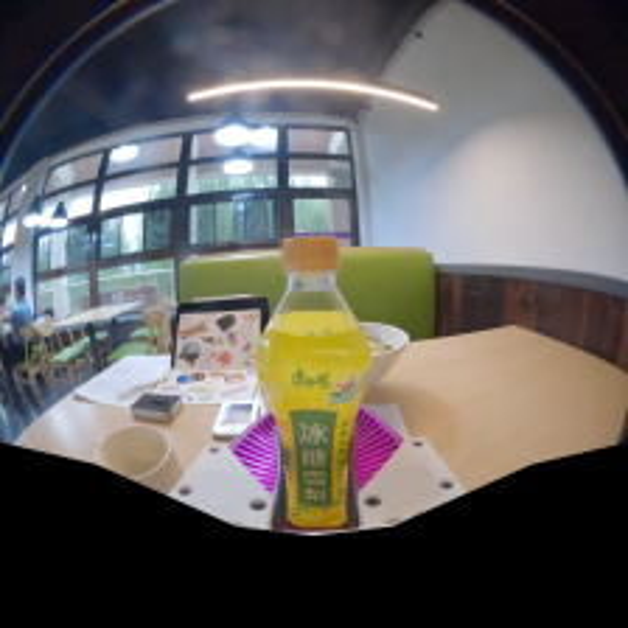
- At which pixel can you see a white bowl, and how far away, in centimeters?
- x=382, y=343, 43.3 centimeters
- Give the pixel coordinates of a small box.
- x=236, y=416
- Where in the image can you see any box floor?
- I can't see the box floor here.
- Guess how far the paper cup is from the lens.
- From the lens, the paper cup is about 16.6 centimeters away.
